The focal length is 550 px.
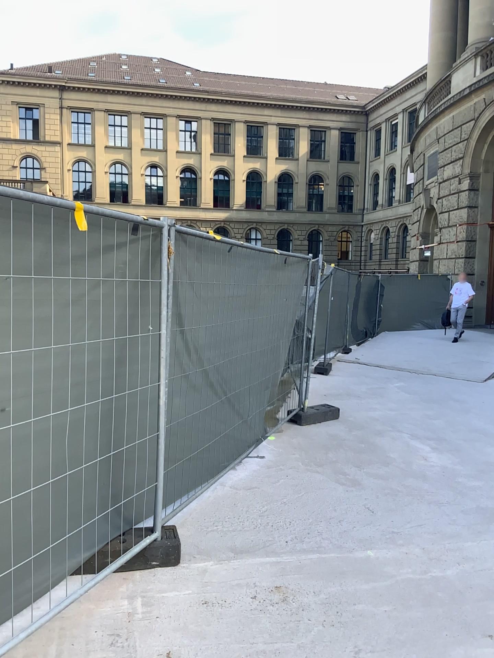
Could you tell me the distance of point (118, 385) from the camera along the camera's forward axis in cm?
316

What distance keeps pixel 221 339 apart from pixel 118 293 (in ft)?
5.80

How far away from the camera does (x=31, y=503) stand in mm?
2699

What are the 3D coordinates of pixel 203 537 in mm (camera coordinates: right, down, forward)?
(-274, 1384, 3527)

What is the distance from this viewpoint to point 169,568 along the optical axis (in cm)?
312

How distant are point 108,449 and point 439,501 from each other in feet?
8.42

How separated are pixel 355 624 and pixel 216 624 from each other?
68 centimetres

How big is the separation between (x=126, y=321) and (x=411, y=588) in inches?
85.0

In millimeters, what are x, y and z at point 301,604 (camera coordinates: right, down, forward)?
(284, 1456, 2832)

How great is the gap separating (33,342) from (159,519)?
1642mm

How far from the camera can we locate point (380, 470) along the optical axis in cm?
482

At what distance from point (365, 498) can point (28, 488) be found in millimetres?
2601

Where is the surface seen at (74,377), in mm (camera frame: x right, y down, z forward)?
(-833, 273, 2674)

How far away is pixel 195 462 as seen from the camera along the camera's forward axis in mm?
4191

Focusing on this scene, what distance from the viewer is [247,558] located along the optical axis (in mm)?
3281

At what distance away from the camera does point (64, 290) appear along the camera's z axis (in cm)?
247

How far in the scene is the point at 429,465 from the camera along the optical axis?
4980mm

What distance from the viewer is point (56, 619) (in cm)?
262
